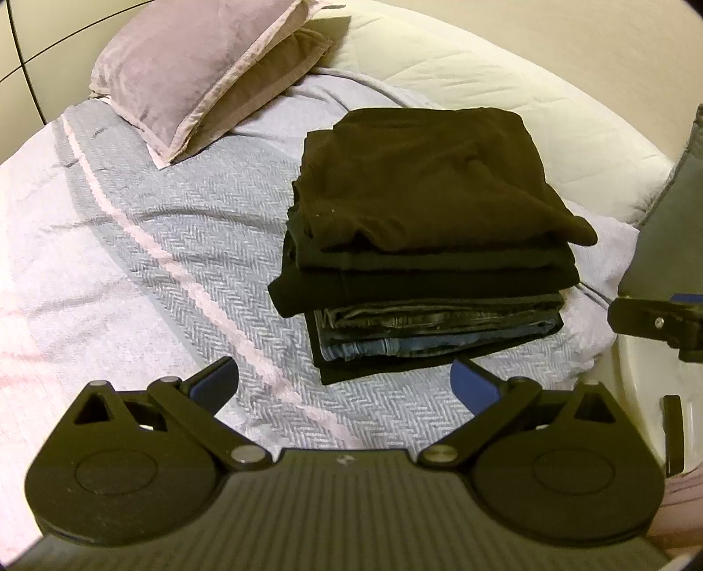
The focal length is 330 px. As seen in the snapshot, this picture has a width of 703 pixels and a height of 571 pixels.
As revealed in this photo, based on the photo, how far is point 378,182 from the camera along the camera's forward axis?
0.950ft

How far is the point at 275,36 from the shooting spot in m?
0.451

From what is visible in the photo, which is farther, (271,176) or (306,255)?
(271,176)

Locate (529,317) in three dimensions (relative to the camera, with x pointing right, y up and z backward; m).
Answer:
(0.214, -0.032, -0.345)

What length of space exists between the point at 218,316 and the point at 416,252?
261 millimetres

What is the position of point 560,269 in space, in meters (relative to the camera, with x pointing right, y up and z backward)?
(0.237, 0.024, -0.308)

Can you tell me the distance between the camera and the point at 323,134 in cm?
35.9

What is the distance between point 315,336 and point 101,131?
73.3cm

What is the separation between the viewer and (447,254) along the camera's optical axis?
269 millimetres

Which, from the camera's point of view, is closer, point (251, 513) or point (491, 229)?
point (251, 513)

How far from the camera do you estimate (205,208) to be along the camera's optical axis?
1.454 feet

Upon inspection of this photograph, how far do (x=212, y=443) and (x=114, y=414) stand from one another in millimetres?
31

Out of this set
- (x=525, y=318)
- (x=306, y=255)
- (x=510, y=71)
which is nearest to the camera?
(x=306, y=255)

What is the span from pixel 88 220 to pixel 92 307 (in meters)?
0.194

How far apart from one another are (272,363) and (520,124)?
46.1cm

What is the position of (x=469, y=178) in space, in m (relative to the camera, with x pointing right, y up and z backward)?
(0.119, 0.110, -0.294)

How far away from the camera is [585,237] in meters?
0.276

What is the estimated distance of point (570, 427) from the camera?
6.1 centimetres

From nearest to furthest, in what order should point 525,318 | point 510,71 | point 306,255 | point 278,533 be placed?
point 278,533
point 306,255
point 525,318
point 510,71

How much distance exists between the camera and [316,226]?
0.238 meters

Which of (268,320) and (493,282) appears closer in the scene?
(493,282)

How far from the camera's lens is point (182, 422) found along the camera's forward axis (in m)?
0.070

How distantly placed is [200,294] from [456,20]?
2.444 ft
